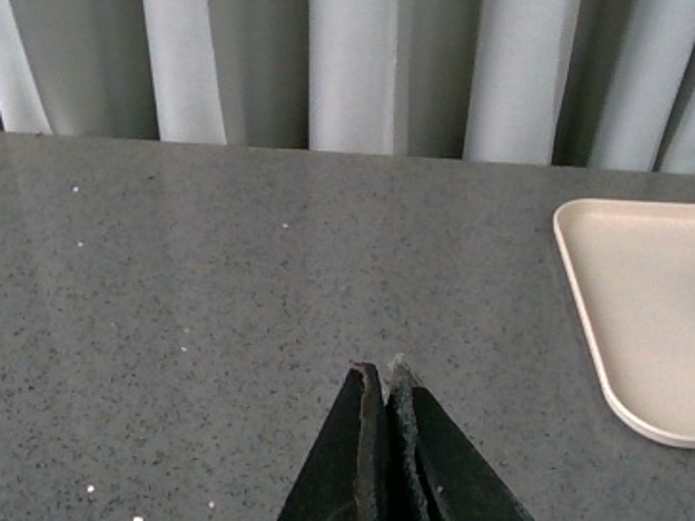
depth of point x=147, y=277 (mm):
488
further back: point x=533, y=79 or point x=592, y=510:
point x=533, y=79
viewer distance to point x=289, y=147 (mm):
674
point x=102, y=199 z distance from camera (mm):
564
